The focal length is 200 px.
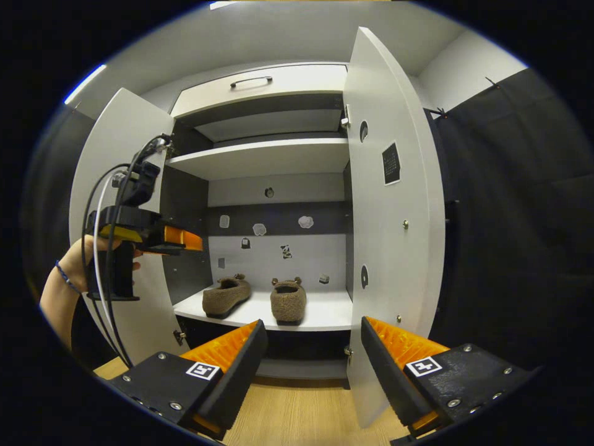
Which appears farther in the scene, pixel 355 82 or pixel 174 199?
pixel 174 199

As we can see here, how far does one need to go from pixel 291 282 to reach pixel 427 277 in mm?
431

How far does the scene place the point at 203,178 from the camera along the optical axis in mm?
658

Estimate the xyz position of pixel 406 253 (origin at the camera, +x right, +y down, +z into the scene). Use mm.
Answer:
(96, 30, 153)

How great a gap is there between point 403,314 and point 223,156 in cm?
53.5

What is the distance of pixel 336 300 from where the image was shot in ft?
1.739

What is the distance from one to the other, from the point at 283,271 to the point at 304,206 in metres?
0.272

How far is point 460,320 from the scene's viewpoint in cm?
58.2

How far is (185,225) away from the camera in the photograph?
564mm

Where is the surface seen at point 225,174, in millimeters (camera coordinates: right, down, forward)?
(-254, -194, 647)

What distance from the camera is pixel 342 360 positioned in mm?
438

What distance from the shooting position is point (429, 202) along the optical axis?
11.7cm

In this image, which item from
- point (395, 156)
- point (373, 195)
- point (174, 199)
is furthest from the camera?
point (174, 199)

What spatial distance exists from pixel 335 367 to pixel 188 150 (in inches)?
34.73

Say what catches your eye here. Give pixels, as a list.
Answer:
- wooden floor (296, 415)

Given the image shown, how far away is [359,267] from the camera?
0.328 m

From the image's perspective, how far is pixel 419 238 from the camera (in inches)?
5.12

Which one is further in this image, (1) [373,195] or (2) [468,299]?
(2) [468,299]
